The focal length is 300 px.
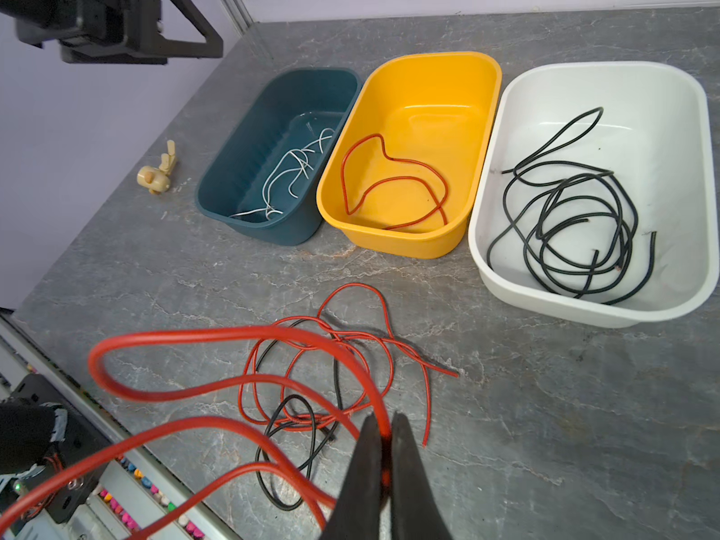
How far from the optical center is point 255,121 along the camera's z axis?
0.443 meters

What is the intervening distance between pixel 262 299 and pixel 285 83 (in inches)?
11.91

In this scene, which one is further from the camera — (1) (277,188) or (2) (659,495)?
(1) (277,188)

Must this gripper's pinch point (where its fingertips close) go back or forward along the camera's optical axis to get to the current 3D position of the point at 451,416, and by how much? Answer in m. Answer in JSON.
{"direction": "forward", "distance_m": 0.163}

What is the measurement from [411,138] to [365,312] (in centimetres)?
23.0

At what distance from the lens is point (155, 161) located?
0.592 meters

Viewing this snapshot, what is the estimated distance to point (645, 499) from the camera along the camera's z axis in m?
0.199

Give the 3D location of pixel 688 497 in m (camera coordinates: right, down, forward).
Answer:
(0.222, 0.145, 0.192)

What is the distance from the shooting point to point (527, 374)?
25.1 centimetres

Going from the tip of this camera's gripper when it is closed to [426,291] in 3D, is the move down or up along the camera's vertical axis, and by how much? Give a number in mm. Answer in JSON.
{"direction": "up", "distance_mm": 27}

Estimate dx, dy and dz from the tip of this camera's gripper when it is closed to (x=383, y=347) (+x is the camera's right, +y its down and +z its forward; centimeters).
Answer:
(1.7, 2.2, 19.5)

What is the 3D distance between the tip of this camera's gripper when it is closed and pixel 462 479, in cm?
19.5

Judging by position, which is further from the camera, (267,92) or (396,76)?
(267,92)

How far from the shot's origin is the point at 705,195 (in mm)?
199

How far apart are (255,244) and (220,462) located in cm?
23.3

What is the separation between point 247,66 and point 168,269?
0.436 m

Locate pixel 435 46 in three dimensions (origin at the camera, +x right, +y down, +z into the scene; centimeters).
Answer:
(12.4, -34.0, 47.0)

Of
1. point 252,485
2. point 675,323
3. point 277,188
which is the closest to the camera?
point 675,323

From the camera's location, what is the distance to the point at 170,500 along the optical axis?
0.321 metres

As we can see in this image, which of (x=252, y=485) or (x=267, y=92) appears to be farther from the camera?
(x=267, y=92)

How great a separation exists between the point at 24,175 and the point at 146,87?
24.6 cm

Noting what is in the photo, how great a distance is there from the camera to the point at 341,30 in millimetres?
578

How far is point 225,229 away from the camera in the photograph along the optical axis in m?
0.449

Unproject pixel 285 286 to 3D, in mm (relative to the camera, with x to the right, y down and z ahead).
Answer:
(-88, 18, 372)

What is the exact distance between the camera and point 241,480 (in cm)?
29.9

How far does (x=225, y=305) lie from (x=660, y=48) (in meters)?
0.613

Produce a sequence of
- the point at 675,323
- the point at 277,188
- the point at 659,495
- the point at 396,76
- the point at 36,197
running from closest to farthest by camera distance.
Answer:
1. the point at 659,495
2. the point at 675,323
3. the point at 396,76
4. the point at 277,188
5. the point at 36,197
